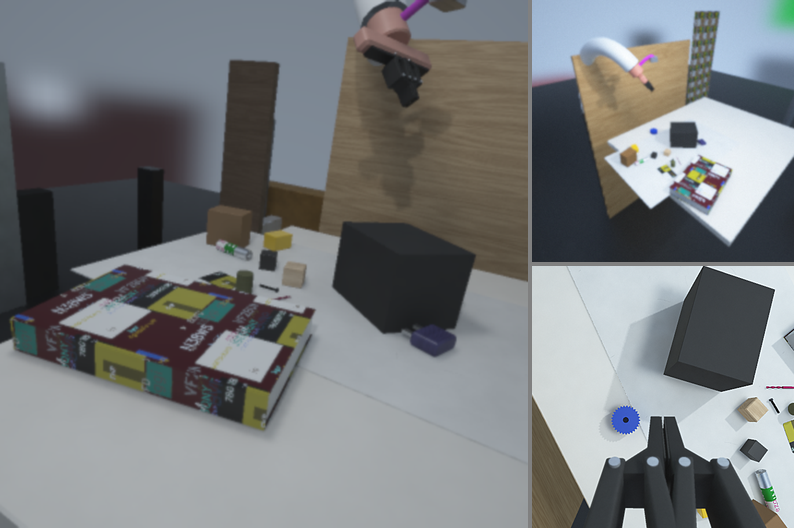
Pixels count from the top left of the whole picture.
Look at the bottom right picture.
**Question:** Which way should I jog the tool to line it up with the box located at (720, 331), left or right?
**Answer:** right

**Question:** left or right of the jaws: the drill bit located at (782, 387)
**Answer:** right

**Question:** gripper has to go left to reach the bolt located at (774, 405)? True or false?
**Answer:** false

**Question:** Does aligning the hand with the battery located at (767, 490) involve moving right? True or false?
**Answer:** true

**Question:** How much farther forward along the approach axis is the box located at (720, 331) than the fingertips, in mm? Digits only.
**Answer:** 210

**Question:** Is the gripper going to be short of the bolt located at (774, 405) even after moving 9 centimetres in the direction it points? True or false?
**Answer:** true

